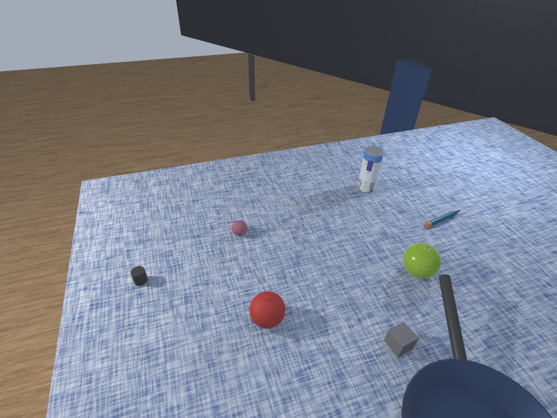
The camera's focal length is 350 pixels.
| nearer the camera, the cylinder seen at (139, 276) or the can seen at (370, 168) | cylinder |
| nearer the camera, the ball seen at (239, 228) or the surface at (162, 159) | ball seen at (239, 228) |
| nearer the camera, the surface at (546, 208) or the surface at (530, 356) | surface at (530, 356) |
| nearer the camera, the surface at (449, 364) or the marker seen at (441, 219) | surface at (449, 364) |
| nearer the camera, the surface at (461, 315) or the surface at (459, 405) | surface at (459, 405) |
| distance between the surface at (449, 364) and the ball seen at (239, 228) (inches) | 20.4 |
